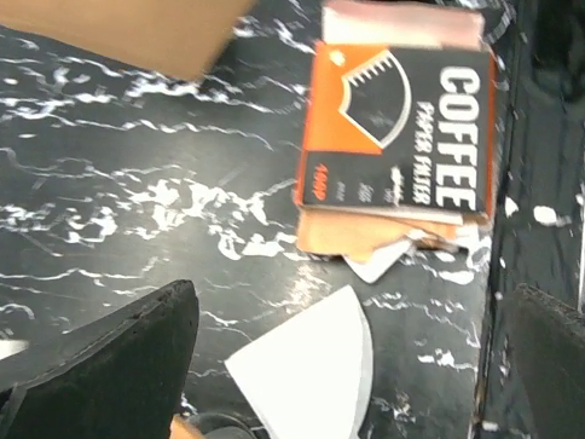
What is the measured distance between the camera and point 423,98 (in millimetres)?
380

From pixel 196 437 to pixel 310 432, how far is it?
13.0 centimetres

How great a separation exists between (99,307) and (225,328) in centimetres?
10.6

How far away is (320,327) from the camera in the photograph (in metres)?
0.38

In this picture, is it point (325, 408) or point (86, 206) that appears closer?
point (325, 408)

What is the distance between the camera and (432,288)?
0.40m

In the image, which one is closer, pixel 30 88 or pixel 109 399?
pixel 109 399

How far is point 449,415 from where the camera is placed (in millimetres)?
372

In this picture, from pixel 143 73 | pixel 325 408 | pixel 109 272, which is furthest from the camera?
pixel 143 73

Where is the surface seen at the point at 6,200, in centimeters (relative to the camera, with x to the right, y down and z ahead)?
(-24.4, -1.6, 48.3)

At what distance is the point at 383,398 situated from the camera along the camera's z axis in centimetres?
38.4

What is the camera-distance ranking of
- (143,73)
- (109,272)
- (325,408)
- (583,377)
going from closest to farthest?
(583,377), (325,408), (109,272), (143,73)

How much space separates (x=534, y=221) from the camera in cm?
39.7

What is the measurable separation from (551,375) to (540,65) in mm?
389

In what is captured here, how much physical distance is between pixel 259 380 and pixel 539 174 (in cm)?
27.5

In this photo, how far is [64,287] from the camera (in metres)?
0.45

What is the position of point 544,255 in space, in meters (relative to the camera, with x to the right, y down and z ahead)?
(0.198, 0.028, 0.389)

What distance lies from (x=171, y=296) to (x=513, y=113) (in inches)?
14.88

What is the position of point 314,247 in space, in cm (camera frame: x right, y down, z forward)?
(1.8, 2.1, 39.3)

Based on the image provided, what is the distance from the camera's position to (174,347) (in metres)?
0.13

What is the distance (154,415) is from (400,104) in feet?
1.02

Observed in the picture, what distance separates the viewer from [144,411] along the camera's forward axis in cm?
11.6

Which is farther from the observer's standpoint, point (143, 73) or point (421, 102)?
point (143, 73)
